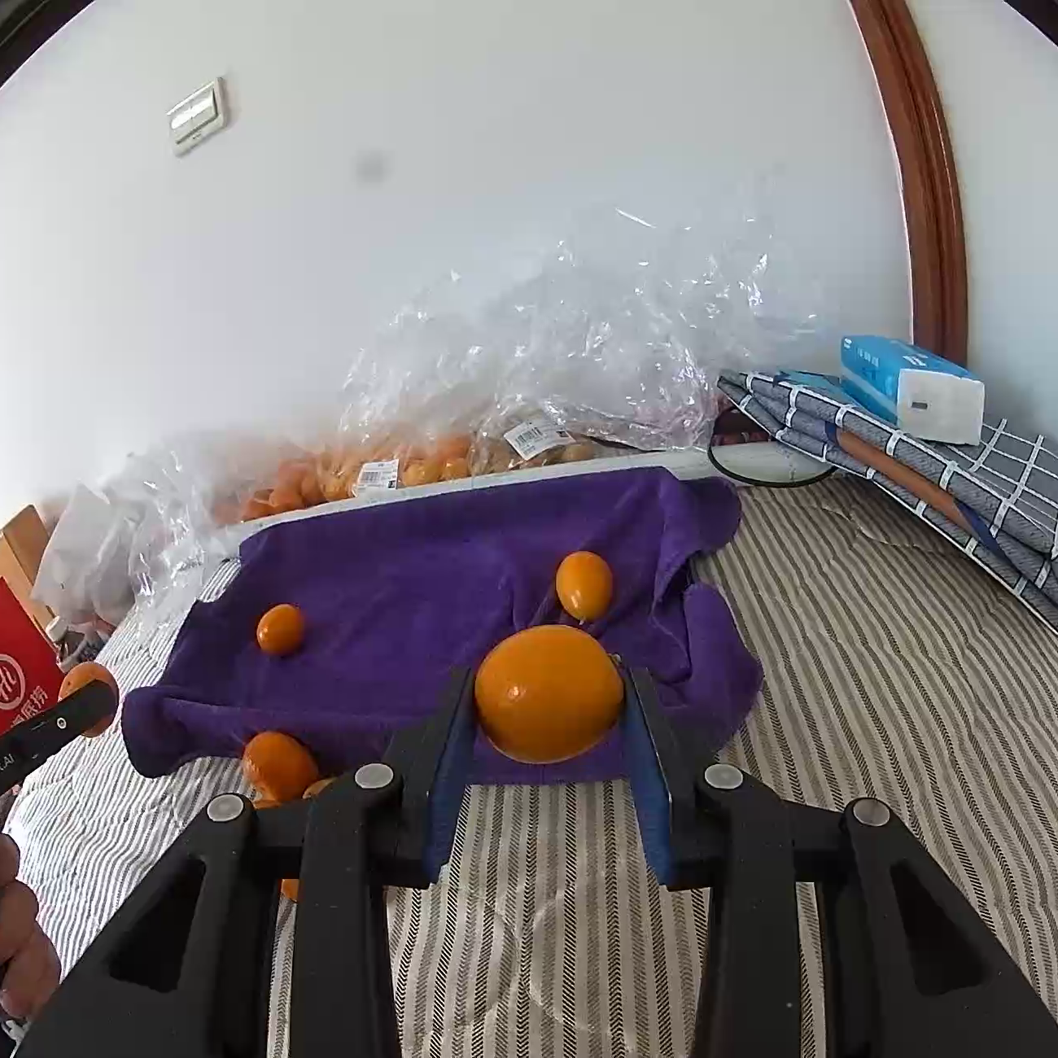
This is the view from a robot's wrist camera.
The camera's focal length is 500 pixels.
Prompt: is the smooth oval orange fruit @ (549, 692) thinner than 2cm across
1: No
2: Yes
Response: 1: No

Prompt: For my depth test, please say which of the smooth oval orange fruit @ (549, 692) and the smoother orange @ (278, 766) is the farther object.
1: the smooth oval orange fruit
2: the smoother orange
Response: 2: the smoother orange

